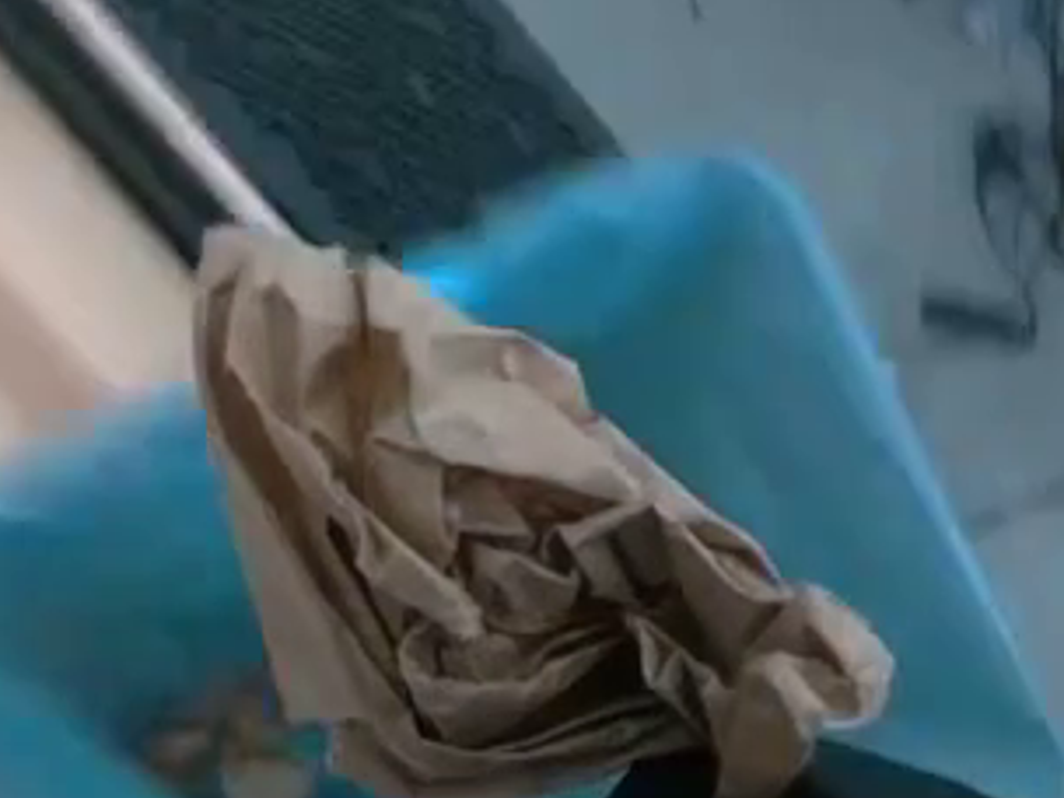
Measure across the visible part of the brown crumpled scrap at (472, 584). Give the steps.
Physical span ≈ 4.2 cm
Edges: (346, 775), (590, 407)
Span in the image = sqrt((590 - 346)^2 + (775 - 407)^2) = 442 px
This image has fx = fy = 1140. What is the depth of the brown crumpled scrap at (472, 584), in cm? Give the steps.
Distance = focal length * physical span / span in the image = 1140 * 4.2 / 442 = 10.8 cm
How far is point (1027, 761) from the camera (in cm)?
27.6
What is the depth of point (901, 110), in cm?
205.6
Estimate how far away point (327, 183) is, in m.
0.672
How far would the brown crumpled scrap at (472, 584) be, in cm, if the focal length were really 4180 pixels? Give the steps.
Distance = focal length * physical span / span in the image = 4180 * 4.2 / 442 = 39.7 cm
